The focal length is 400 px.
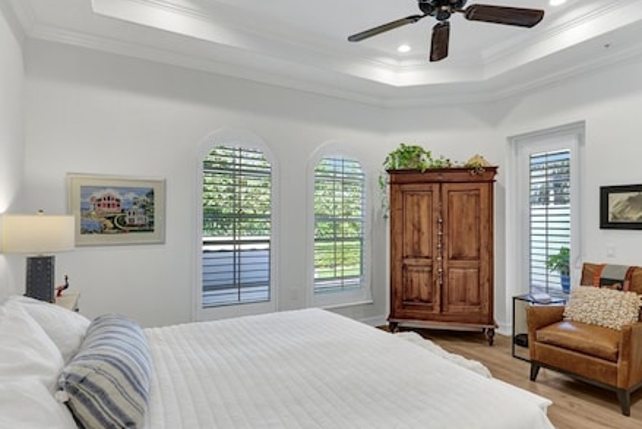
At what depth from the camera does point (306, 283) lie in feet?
15.1

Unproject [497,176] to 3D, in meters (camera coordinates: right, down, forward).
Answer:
(2.14, -0.45, 4.73)

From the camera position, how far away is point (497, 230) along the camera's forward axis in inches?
185

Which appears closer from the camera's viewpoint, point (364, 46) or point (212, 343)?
point (212, 343)

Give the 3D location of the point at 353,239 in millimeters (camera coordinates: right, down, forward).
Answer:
(419, 316, 4975)

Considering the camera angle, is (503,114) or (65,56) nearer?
(65,56)

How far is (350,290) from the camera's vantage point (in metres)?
4.90

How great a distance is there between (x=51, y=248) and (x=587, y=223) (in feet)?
14.6

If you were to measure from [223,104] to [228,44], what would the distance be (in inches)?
25.8

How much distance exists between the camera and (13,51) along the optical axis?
3172mm

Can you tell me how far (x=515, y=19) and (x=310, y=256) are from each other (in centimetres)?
308

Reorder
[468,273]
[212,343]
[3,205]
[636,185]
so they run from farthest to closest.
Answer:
[468,273] → [636,185] → [3,205] → [212,343]

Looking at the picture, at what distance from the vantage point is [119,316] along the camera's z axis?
80.9 inches

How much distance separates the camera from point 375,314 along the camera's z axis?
504cm

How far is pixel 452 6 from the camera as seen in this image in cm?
236

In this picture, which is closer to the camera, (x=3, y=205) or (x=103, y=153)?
(x=3, y=205)

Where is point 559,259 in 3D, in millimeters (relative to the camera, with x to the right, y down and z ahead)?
(2577, 492, 4153)

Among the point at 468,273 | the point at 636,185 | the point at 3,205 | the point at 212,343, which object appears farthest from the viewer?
the point at 468,273

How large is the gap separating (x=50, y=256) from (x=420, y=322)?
3.47m

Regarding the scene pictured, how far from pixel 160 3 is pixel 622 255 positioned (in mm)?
4564

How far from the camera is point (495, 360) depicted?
3.73m

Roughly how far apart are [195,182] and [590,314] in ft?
12.1

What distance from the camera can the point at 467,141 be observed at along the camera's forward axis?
492cm
